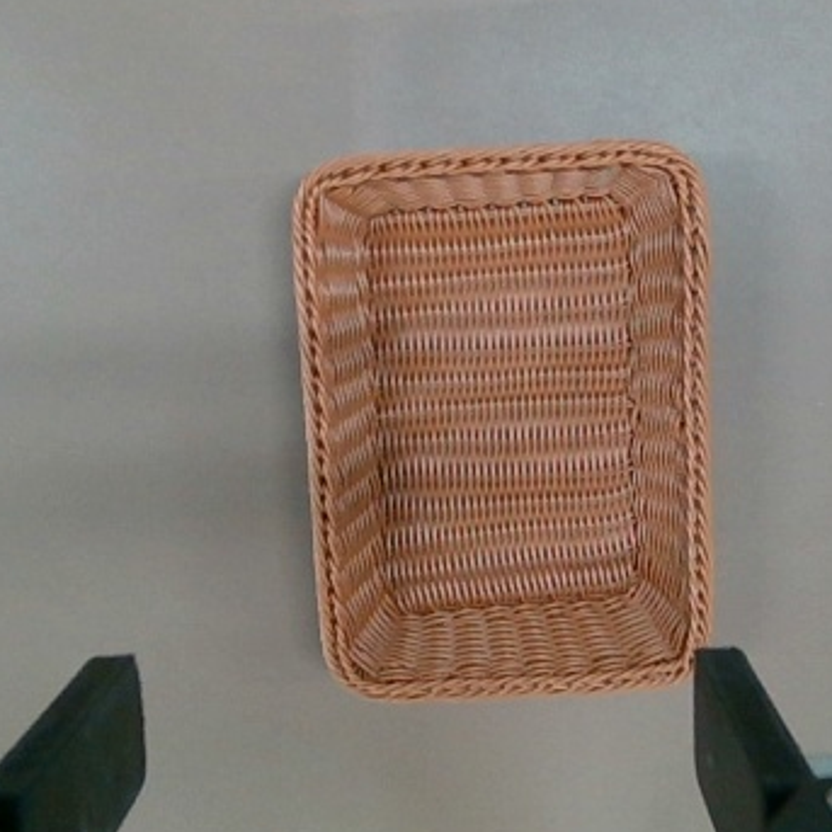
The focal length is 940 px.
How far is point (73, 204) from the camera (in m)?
0.610
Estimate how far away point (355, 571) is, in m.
0.606
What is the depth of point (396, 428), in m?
0.623
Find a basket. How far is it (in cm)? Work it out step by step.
Location: (505, 299)
Edges: (495, 150), (525, 693)
Size in pixels = sqrt((525 - 495)**2 + (693 - 150)**2) = 544 px
Actual size ~ 33.3 cm
Distance = focal length * actual size / size in pixels = 940 * 33.3 / 544 = 57.5 cm
